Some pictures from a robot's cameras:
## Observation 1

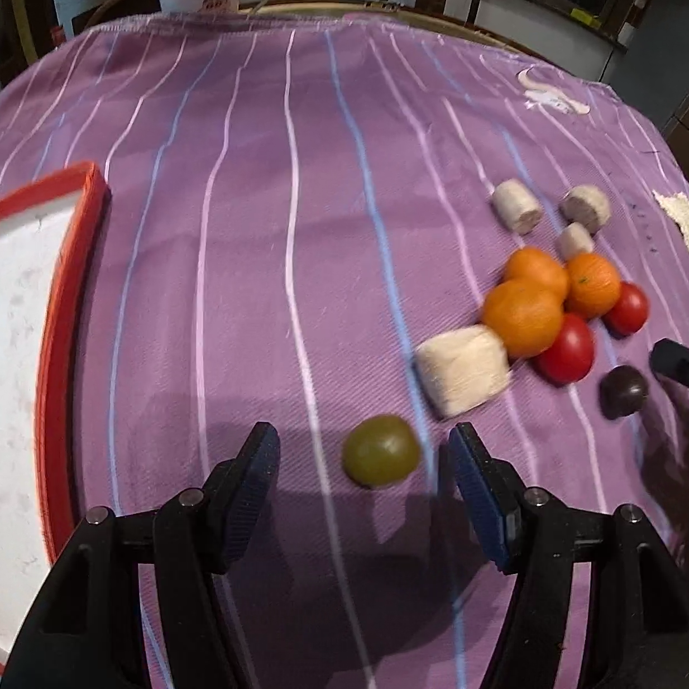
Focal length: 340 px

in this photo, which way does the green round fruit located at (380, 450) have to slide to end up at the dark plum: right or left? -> right
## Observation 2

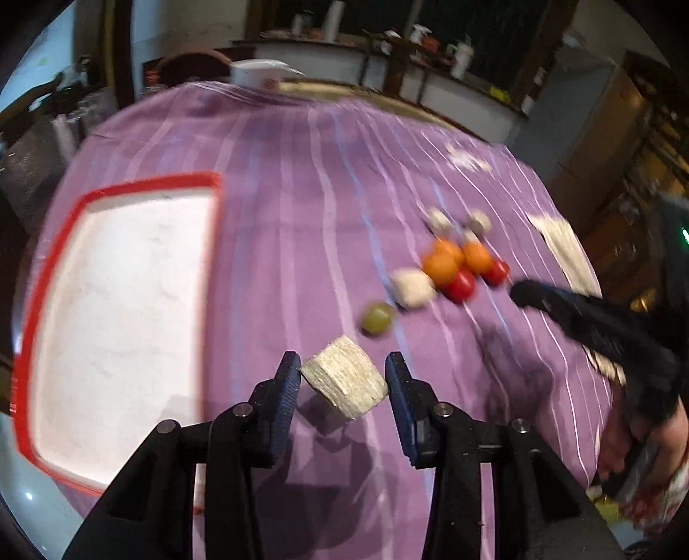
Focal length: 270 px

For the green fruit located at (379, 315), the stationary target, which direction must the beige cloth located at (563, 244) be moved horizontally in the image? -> left
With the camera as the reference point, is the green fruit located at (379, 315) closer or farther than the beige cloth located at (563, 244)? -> closer
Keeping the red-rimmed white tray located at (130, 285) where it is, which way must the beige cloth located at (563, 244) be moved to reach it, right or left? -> left
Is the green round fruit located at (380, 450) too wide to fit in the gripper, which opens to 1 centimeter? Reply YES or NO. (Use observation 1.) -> YES.
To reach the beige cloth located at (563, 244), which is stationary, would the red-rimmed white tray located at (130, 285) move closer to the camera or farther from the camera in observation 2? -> farther
